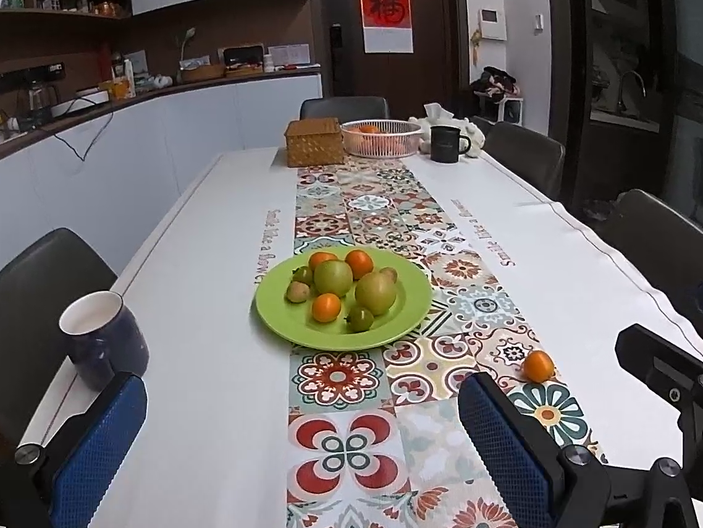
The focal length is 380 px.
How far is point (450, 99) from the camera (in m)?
2.26
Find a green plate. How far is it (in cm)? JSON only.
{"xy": [287, 319], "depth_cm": 43.9}
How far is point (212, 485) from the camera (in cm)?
27.4
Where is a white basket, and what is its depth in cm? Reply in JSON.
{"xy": [397, 138], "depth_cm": 100.0}
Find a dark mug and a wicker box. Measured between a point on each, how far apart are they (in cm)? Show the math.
Dark mug: at (105, 342), depth: about 33.7 cm
Wicker box: at (311, 141), depth: about 98.9 cm
Offset in the image plane: about 46.9 cm
Depth offset = 98.9 - 33.7 = 65.2 cm
Total distance = sqrt(offset in the image plane^2 + depth offset^2) = sqrt(46.9^2 + 65.2^2) = 80.3 cm
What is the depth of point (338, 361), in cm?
39.2
